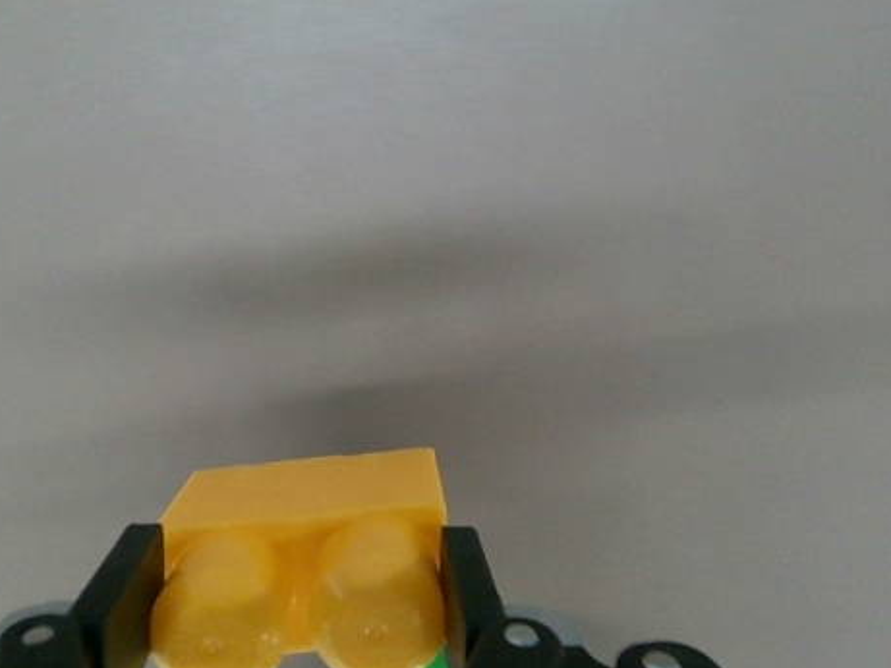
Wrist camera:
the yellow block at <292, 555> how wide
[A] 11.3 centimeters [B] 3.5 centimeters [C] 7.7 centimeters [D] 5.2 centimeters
[D]
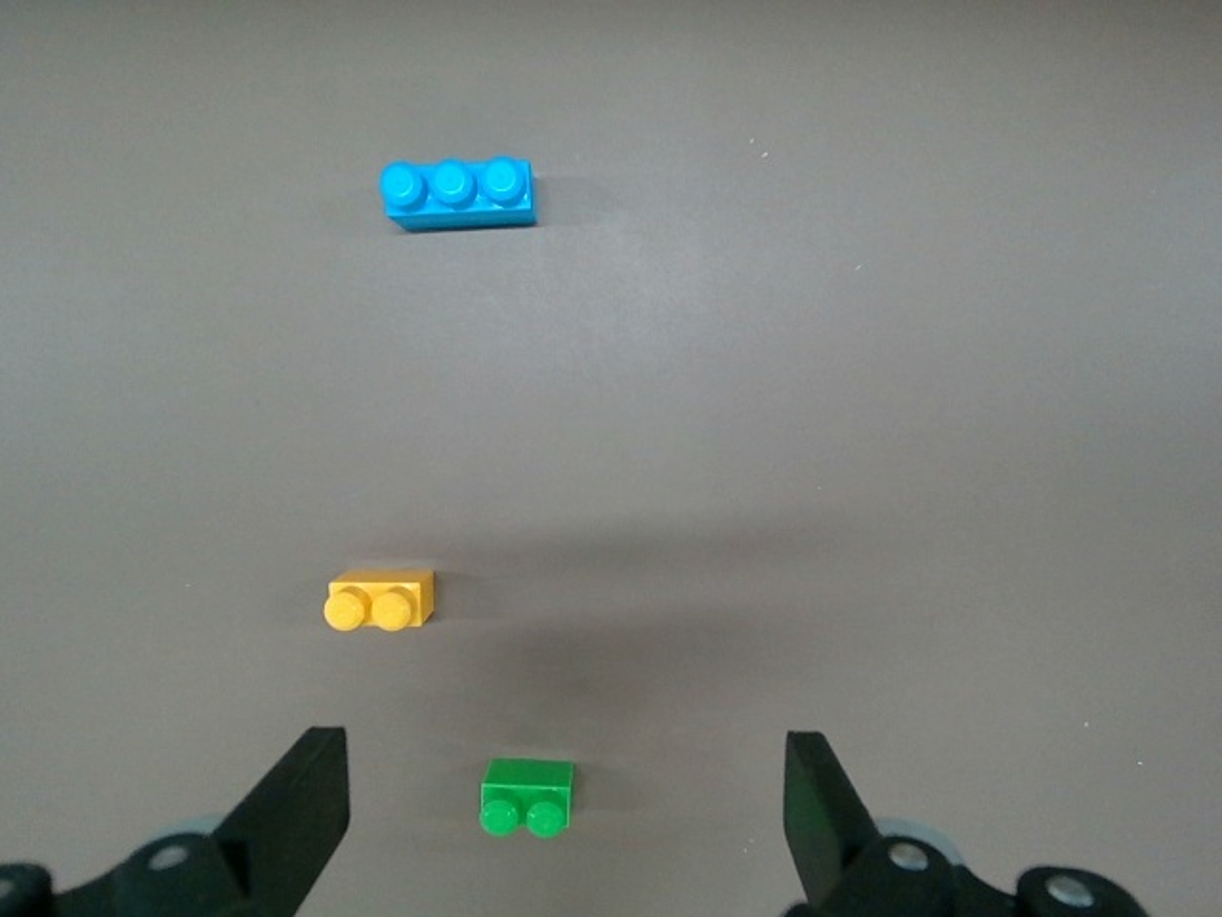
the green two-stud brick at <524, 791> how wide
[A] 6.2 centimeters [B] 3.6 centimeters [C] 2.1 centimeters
[A]
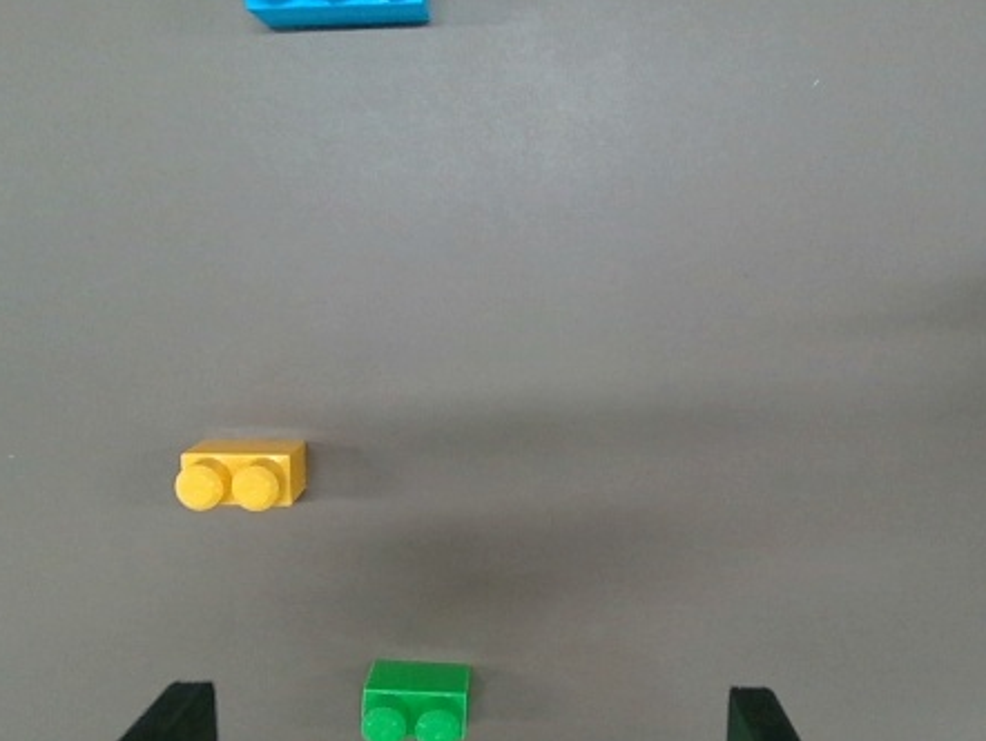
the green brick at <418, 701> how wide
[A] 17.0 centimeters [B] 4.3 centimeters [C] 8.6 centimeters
[B]
